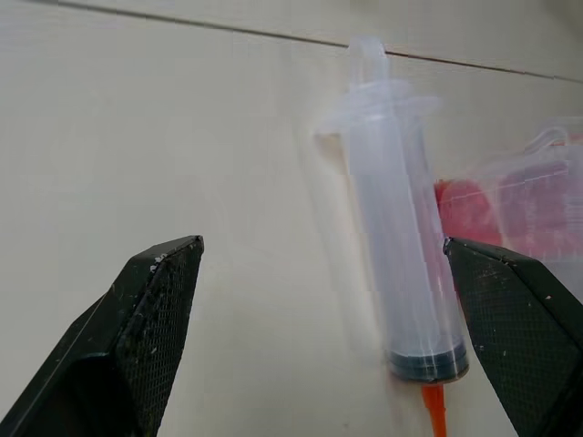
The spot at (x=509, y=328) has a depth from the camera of 7 centimeters.
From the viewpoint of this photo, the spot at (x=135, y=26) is 13 centimeters away.
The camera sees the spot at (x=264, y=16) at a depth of 16 centimeters.
